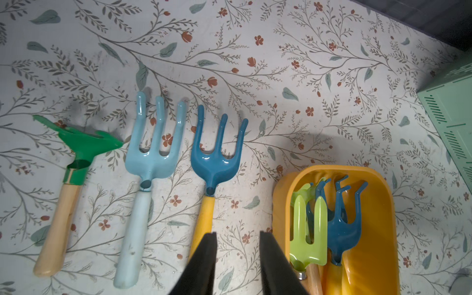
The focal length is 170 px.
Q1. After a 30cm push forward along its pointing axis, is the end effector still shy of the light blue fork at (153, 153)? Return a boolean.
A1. false

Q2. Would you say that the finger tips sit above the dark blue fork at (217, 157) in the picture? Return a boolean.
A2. false

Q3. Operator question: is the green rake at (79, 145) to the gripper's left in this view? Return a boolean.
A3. true

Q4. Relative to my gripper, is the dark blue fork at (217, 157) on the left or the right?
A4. left

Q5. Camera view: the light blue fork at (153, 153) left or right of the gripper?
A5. left

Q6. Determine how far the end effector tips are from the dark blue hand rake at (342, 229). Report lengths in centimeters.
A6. about 24cm

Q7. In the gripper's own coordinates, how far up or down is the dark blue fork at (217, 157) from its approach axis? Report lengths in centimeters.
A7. 3cm down

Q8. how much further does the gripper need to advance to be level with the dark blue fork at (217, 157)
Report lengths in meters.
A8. about 0.14m

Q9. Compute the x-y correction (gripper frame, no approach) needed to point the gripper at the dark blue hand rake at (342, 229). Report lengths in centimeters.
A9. 16cm to the right and 13cm down

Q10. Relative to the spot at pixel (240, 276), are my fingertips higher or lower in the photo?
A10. higher

